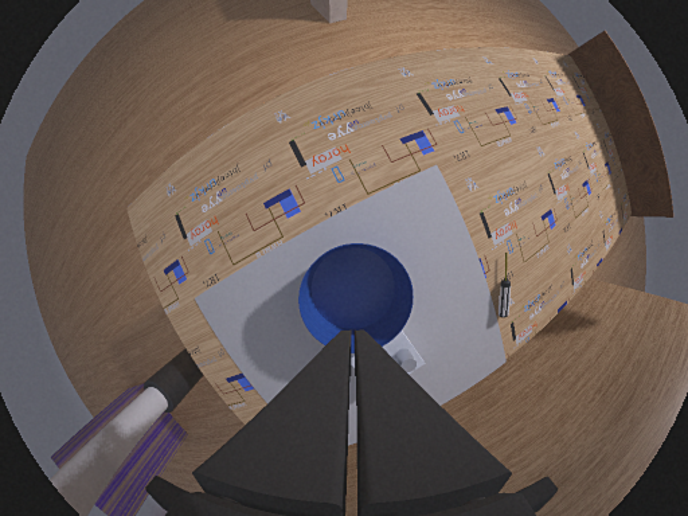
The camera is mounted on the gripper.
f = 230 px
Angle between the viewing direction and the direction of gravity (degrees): 6
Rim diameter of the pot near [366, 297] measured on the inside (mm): 134
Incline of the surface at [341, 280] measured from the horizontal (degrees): 0
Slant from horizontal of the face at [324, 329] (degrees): 81
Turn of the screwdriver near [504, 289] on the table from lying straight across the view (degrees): 84
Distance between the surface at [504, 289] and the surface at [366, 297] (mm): 238
